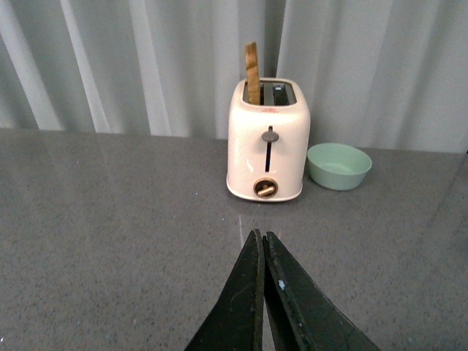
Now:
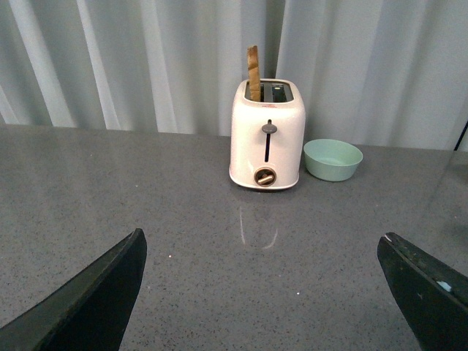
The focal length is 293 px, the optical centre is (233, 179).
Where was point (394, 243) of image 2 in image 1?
on the gripper
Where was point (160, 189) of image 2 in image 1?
[151, 200]
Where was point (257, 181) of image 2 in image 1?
[257, 193]
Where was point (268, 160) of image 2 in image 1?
[269, 170]
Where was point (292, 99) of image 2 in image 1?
[294, 101]
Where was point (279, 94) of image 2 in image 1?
[281, 95]
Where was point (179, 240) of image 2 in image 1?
[170, 263]
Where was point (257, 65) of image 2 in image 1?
[255, 64]
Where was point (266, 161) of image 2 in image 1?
[267, 171]
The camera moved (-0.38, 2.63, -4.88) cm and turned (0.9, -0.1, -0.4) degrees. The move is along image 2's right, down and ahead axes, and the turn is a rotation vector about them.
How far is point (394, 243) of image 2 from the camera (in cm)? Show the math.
Match in image 1: it moves with the camera, so can't triangulate
Depth by eye ≈ 9.1 cm
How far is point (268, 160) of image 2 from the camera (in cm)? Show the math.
Match in image 1: (269, 170)
Lens distortion: small
Corrected for the turn = (269, 170) rotated by (-0.9, 0.1, 0.4) degrees = (270, 175)
Parallax in y = 175 − 160 = 15 px
Pixels from centre = 175 − 179 = -4 px
Depth = (focal length × move down − pixels from centre × move ahead) / parallax = (293 × 2.63 − (-4) × (-4.88)) / 15 = (770.59 − 19.52) / 15 = 751.07 / 15 = 50.1 cm
